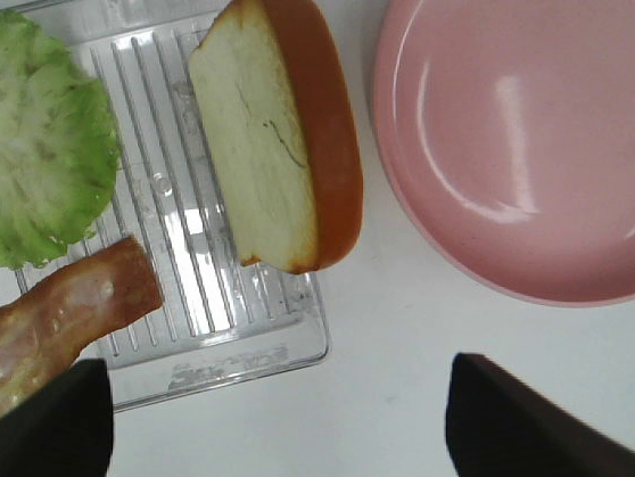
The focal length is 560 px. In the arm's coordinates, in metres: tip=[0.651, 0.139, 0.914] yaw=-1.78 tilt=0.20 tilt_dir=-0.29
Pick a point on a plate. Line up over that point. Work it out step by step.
Plate: pixel (509, 101)
Spot straight below the gripper: (266, 270)
Gap right in the image ≈ 0.127 m
Gap up in the image ≈ 0.082 m
Image right, in the arm's axes = (cos(yaw), sin(yaw)) = (cos(-1.78), sin(-1.78)) = (-0.208, -0.978)
Image up, in the arm's axes = (-sin(yaw), cos(yaw)) = (0.978, -0.208)
Move = gap right × image right + gap up × image up = 0.127 × (-0.208, -0.978) + 0.082 × (0.978, -0.208) = (0.054, -0.141) m
Goal = tip + move = (0.651, 0.139) + (0.054, -0.141) = (0.705, -0.002) m
Length of the move = √(0.054² + (-0.141)²) = 0.151 m
Lined up before the move (within 0.02 m)? 0.151 ≥ 0.02, so no
